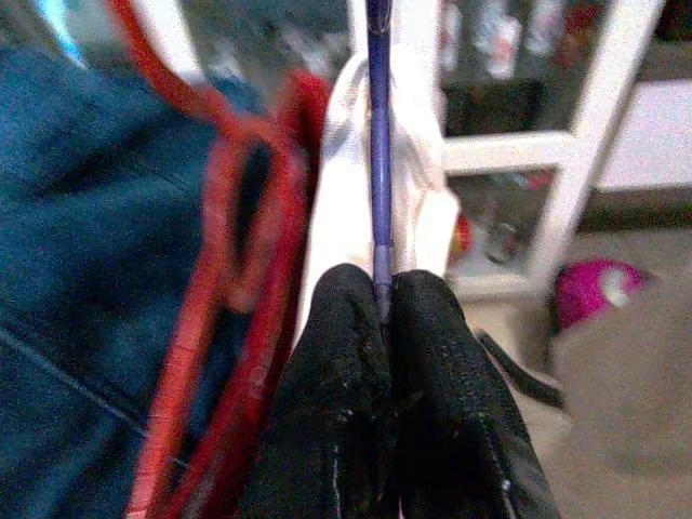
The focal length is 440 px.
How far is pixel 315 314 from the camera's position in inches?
2.95

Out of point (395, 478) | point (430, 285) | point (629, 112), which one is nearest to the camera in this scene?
point (395, 478)

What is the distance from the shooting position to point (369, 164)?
0.116 metres

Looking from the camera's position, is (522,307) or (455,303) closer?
(455,303)

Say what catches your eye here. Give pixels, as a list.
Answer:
- purple hanger [377, 142]

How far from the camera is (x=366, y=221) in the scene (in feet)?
0.355

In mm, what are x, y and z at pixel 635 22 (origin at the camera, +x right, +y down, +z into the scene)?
(405, -324, 610)

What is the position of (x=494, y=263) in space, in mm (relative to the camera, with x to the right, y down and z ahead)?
(327, 23, 962)

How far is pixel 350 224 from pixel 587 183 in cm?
81.9

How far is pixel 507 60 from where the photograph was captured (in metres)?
0.732

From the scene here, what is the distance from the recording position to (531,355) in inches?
34.52

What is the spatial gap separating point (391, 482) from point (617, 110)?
34.70 inches

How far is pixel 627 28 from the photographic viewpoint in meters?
0.616

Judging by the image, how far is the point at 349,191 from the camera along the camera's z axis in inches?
4.49

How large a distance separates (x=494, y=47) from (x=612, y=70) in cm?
18.2

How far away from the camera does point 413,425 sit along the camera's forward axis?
6.3cm

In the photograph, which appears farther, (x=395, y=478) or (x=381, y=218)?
(x=381, y=218)
